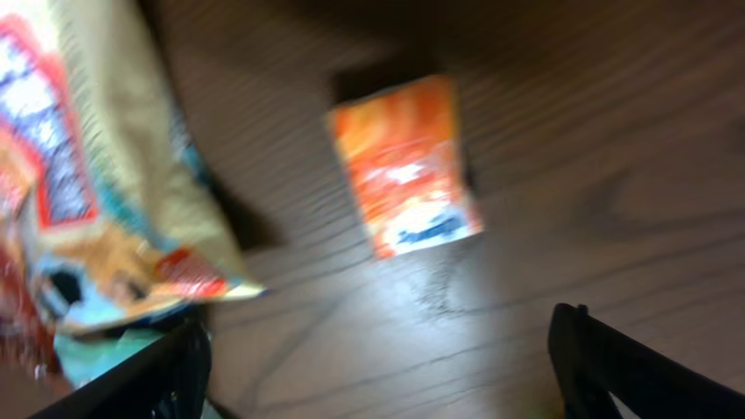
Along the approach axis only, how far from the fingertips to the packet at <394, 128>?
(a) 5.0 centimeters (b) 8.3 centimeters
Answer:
(b) 8.3 centimeters
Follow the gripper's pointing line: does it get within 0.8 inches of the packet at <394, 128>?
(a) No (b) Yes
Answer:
(a) No
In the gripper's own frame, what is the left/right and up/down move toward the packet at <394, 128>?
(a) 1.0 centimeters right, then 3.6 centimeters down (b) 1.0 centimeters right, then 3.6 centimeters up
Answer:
(b) 1.0 centimeters right, then 3.6 centimeters up
